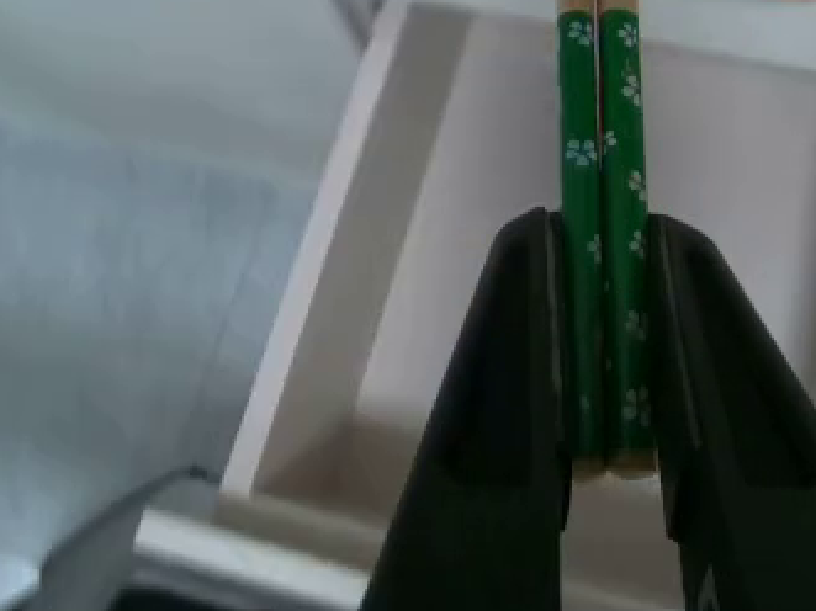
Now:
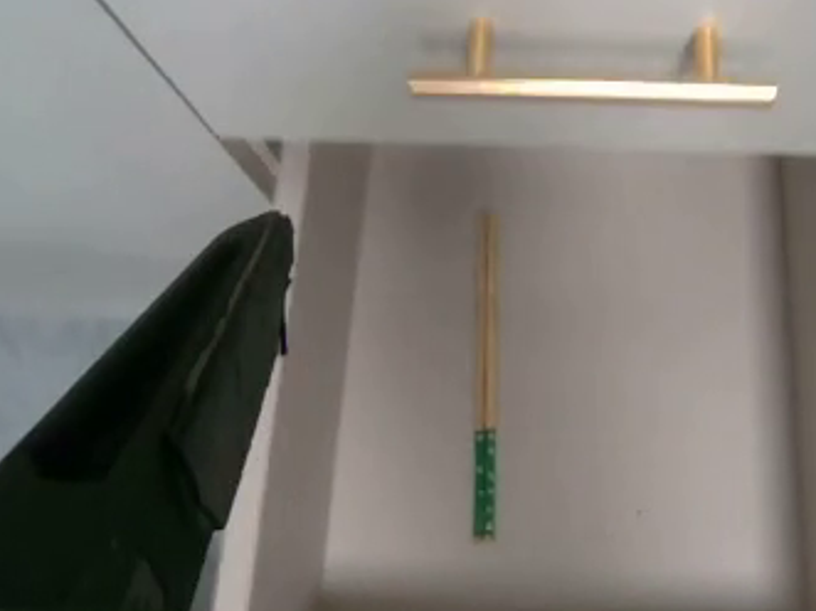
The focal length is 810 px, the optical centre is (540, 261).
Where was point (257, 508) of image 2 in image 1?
[308, 308]
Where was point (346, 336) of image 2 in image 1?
[415, 195]
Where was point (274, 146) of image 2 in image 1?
[377, 2]
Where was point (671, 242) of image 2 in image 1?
[731, 162]
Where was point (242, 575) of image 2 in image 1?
[286, 359]
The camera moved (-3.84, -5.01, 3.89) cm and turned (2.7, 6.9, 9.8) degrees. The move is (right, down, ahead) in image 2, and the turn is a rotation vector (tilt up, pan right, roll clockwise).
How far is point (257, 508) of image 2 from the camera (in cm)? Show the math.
In image 1: (308, 308)
Lens distortion: small
Without the rotation = (308, 308) rotated by (-2.7, -6.9, -9.8) degrees = (213, 398)
Shift in y = 398 - 508 = -110 px
Pixels from centre = 398 - 261 = 137 px
Depth = (focal length * move down - pixels from centre * move ahead) / shift = (810 * (-5.01) - 137 * 3.89) / (-110) = (-4058.1 - 532.93) / (-110) = -4591.03 / (-110) = 41.7 cm
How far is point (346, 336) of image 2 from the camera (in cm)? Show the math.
In image 1: (415, 195)
Lens distortion: small
Without the rotation = (415, 195) rotated by (-2.7, -6.9, -9.8) degrees = (307, 263)
Shift in y = 263 - 336 = -73 px
Pixels from centre = 263 - 261 = 2 px
Depth = (focal length * move down - pixels from centre * move ahead) / shift = (810 * (-5.01) - 2 * 3.89) / (-73) = (-4058.1 - 7.78) / (-73) = -4065.88 / (-73) = 55.7 cm
